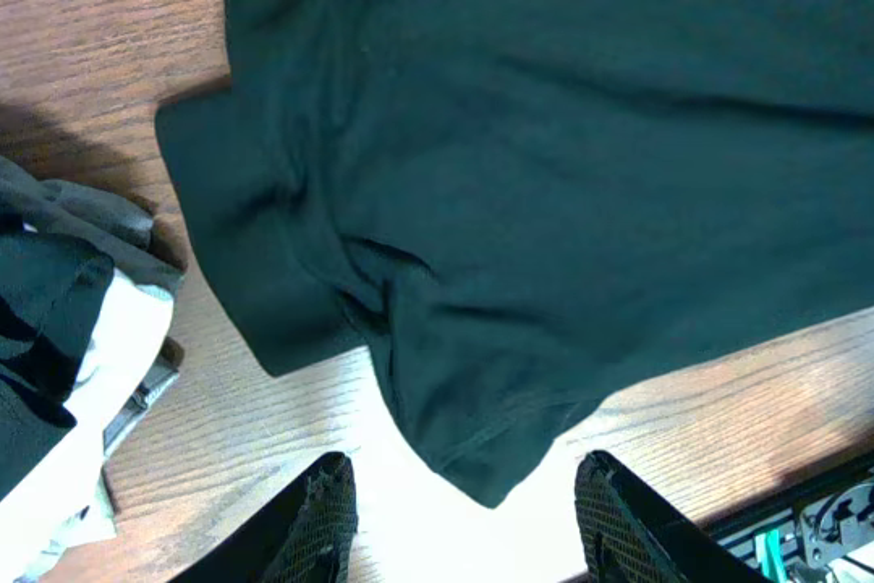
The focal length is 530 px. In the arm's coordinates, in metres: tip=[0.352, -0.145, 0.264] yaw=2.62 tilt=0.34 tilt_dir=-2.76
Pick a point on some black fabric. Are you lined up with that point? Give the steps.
Black fabric: at (26, 277)
Where the gripper would land: (380, 273)
Offset right in the picture ≈ -0.166 m
Offset up in the picture ≈ 0.010 m
Picture right, in the arm's axes = (cos(yaw), sin(yaw)) = (cos(2.62), sin(2.62)) = (-0.867, 0.498)
Picture up, in the arm's axes = (-sin(yaw), cos(yaw)) = (-0.498, -0.867)
Move = offset right × picture right + offset up × picture up = -0.166 × (-0.867, 0.498) + 0.010 × (-0.498, -0.867) = (0.139, -0.091) m
Goal = tip + move = (0.352, -0.145) + (0.139, -0.091) = (0.491, -0.236) m
Length of the move = √(0.139² + (-0.091)²) = 0.166 m
Lined up (within 0.02 m)? 0.166 ≥ 0.02, so no
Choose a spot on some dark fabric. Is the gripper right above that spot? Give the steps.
Dark fabric: at (586, 191)
Where the gripper would land: (380, 273)
Offset right in the picture ≈ 0.130 m
Offset up in the picture ≈ 0.052 m
Picture right, in the arm's axes = (cos(yaw), sin(yaw)) = (cos(2.62), sin(2.62)) = (-0.867, 0.498)
Picture up, in the arm's axes = (-sin(yaw), cos(yaw)) = (-0.498, -0.867)
Move = offset right × picture right + offset up × picture up = 0.130 × (-0.867, 0.498) + 0.052 × (-0.498, -0.867) = (-0.139, 0.020) m
Goal = tip + move = (0.352, -0.145) + (-0.139, 0.020) = (0.213, -0.125) m
Length of the move = √((-0.139)² + 0.020²) = 0.140 m
Lined up (within 0.02 m)? 0.140 ≥ 0.02, so no
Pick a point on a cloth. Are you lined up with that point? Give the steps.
Cloth: at (68, 209)
Where the gripper would land: (380, 273)
Offset right in the picture ≈ -0.173 m
Offset up in the picture ≈ 0.039 m
Picture right, in the arm's axes = (cos(yaw), sin(yaw)) = (cos(2.62), sin(2.62)) = (-0.867, 0.498)
Picture up, in the arm's axes = (-sin(yaw), cos(yaw)) = (-0.498, -0.867)
Move = offset right × picture right + offset up × picture up = -0.173 × (-0.867, 0.498) + 0.039 × (-0.498, -0.867) = (0.131, -0.120) m
Goal = tip + move = (0.352, -0.145) + (0.131, -0.120) = (0.483, -0.265) m
Length of the move = √(0.131² + (-0.120)²) = 0.178 m
Lined up (within 0.02 m)? 0.178 ≥ 0.02, so no
